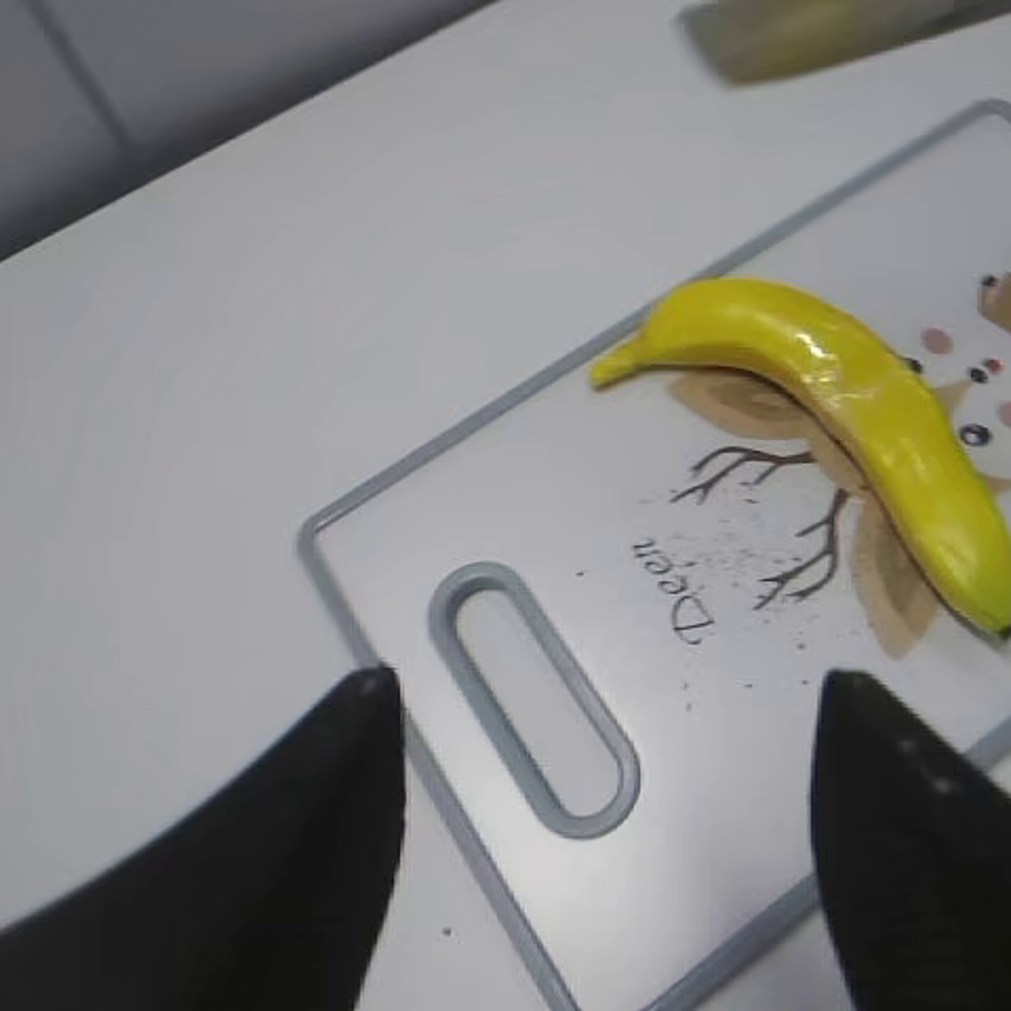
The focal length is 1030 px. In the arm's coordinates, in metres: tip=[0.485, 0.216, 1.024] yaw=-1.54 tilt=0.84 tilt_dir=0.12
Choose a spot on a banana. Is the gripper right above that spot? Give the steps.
Banana: pixel (763, 327)
Going straight down, the gripper lands at: (671, 923)
Error right in the picture ≈ 0.042 m
Error up in the picture ≈ 0.209 m
Picture right, in the arm's axes = (cos(yaw), sin(yaw)) = (cos(-1.54), sin(-1.54)) = (0.031, -1.000)
Picture up, in the arm's axes = (-sin(yaw), cos(yaw)) = (1.000, 0.031)
Move = error right * picture right + error up * picture up = 0.042 * (0.031, -1.000) + 0.209 * (1.000, 0.031) = (0.210, -0.036) m
New position = tip + move = (0.485, 0.216) + (0.210, -0.036) = (0.695, 0.180) m
Distance to move = sqrt(0.210^2 + (-0.036)^2) = 0.213 m
Lined up (within 0.02 m)? 0.213 >= 0.02, so no
